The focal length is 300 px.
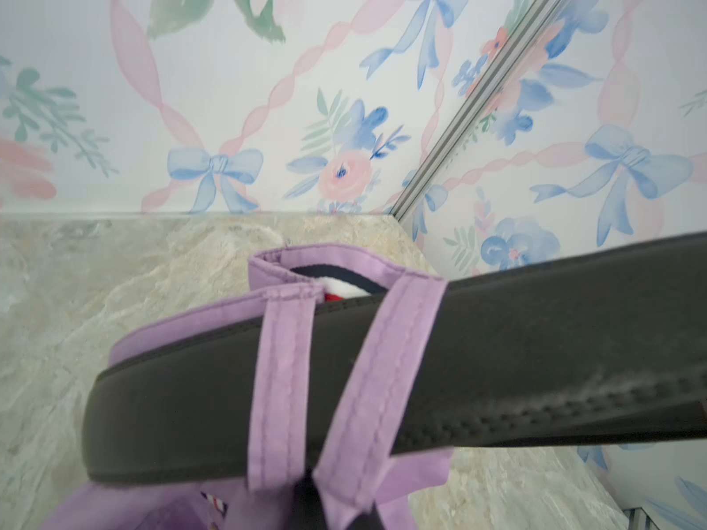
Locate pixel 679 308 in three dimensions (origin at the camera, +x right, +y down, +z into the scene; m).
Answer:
(0.069, 0.009, 0.067)

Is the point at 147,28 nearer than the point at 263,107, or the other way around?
the point at 147,28

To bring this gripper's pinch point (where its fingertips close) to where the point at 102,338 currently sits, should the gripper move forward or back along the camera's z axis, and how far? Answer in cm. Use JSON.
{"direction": "forward", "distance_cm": 19.6}

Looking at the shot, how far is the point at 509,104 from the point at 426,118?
17.0 centimetres

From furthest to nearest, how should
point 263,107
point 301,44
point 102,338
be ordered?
1. point 263,107
2. point 301,44
3. point 102,338

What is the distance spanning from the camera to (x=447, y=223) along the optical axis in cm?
76.8

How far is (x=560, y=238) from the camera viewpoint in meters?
0.605

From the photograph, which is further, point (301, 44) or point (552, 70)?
point (552, 70)

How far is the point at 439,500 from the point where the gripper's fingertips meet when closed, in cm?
36.8

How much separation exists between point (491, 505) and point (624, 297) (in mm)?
456

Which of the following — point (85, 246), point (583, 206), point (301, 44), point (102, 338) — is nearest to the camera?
point (102, 338)

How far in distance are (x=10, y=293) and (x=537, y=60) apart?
86.4cm

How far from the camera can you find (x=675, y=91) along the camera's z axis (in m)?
0.484

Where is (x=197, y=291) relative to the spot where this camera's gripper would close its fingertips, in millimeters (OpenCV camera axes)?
(-200, -19, 284)

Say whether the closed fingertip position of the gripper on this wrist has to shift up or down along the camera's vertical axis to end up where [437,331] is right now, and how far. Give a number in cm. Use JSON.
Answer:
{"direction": "up", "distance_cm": 3.7}

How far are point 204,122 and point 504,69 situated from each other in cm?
58.5

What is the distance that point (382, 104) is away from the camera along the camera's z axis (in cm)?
54.9

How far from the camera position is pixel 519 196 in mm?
648

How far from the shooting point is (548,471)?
1.609 feet

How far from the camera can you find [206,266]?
0.407m

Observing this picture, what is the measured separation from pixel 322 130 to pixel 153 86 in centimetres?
25.5

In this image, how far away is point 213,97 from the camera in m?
0.377

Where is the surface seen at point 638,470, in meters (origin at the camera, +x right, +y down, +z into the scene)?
(0.505, 0.342, 0.554)

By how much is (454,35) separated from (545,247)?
1.349 ft

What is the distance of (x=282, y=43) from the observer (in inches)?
14.94

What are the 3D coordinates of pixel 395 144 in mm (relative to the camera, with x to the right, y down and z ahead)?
(86, -242, 647)

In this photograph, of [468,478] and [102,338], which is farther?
[468,478]
